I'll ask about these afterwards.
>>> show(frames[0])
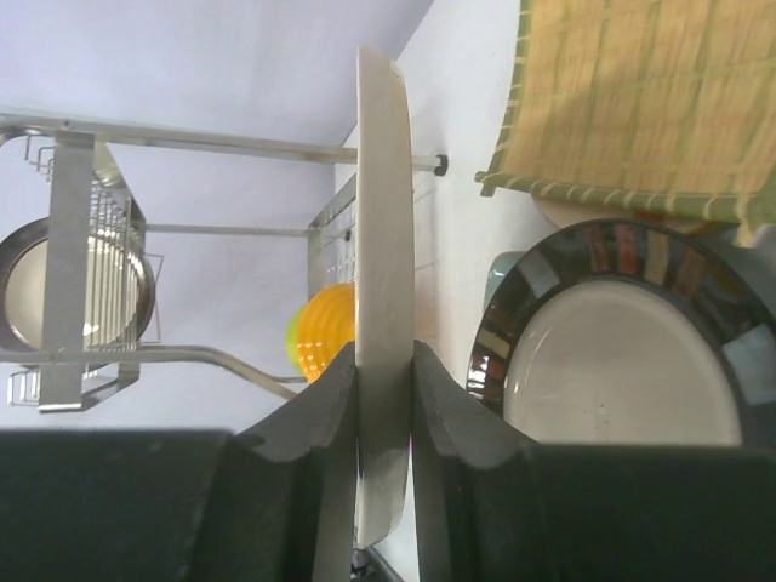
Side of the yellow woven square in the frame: right.
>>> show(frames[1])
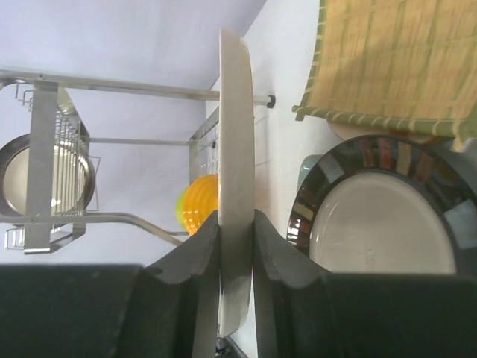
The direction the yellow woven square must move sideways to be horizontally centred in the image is left.
